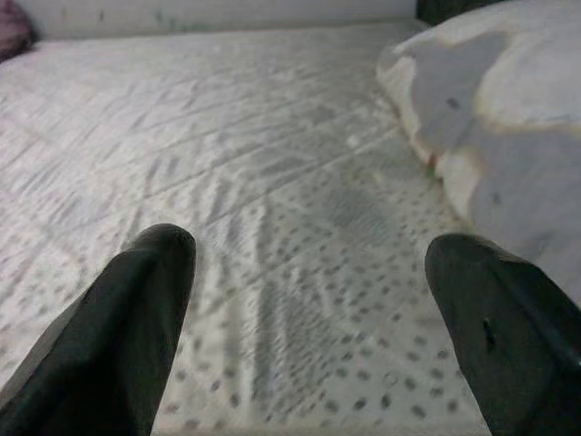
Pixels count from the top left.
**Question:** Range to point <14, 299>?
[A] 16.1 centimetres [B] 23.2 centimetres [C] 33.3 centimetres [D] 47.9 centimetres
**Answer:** C

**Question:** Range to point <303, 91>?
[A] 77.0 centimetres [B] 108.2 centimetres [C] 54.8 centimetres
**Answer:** A

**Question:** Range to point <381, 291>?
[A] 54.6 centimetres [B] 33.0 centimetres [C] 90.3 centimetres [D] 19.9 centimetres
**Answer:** B

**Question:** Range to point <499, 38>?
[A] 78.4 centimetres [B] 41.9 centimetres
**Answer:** B

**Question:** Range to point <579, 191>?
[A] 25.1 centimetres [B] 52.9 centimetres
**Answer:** A

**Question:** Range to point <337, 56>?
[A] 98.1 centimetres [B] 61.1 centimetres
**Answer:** A

